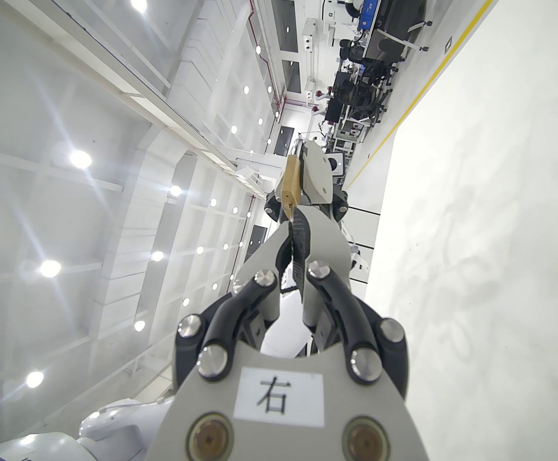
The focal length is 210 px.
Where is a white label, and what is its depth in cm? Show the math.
Location: (270, 396)
Opposite edges: (237, 393), (323, 401)
Apparent size = sqrt((323 - 237)**2 + (401 - 393)**2) = 86 px
Actual size ~ 2.2 cm
Distance = focal length * actual size / apparent size = 210 * 2.2 / 86 = 5.4 cm
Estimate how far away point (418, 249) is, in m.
0.357
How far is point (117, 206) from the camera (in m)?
3.083
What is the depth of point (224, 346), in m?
0.062
